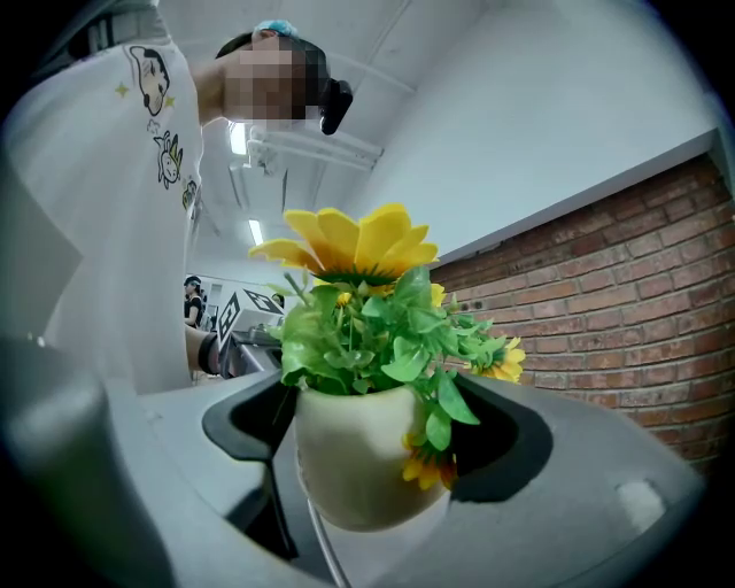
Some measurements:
### Please report the distance between the lens and the surface at (384, 365).
85mm

### How far does the surface at (462, 170) lie from the point of view of this shot?
630mm

### Less than 1000mm between the lens and the surface at (279, 173)? (Y/N)
N

### Are the camera and the surface at (284, 256) separated by more than 160mm? (Y/N)
N

### So how far away from us is the surface at (470, 407) in this picture?
74mm

### i need the depth for the surface at (355, 306)
97mm

### If you measured straight from the surface at (462, 170) to the surface at (355, 306) with a ruler, what would you get?
868mm

### Please tell me the depth of the surface at (226, 324) as seen from the camera.
169mm

